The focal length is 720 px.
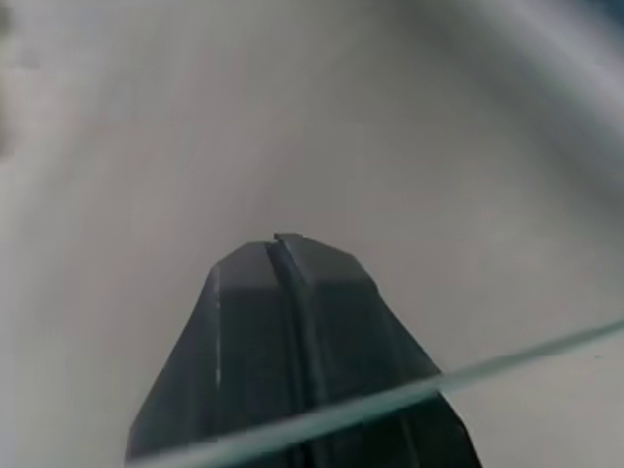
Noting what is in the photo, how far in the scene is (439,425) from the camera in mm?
67

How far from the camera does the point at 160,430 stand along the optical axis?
0.063 meters

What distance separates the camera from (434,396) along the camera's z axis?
2.71 inches

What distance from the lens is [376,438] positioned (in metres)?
0.064

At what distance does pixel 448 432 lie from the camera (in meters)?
0.066

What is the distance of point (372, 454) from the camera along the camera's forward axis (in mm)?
63

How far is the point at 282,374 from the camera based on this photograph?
67mm

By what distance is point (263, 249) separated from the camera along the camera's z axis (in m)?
0.082

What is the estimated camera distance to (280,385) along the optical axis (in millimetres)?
66
